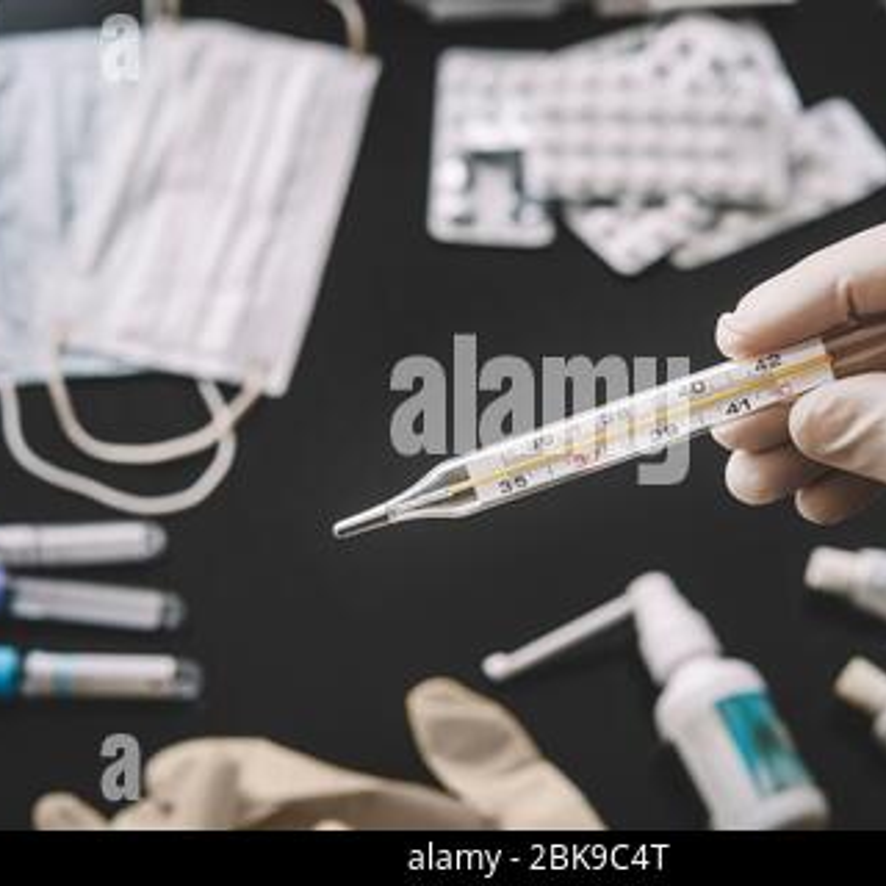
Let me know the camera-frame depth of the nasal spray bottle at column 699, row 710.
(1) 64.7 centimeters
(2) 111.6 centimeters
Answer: 1
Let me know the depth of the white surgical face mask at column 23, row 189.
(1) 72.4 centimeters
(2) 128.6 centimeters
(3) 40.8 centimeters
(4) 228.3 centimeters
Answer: 1
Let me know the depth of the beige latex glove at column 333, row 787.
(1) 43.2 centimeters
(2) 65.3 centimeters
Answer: 2
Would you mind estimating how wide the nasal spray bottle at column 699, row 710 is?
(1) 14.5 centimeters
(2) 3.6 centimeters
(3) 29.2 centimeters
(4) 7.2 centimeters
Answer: 2
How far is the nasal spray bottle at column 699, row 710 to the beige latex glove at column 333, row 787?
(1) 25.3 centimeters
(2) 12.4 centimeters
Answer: 2
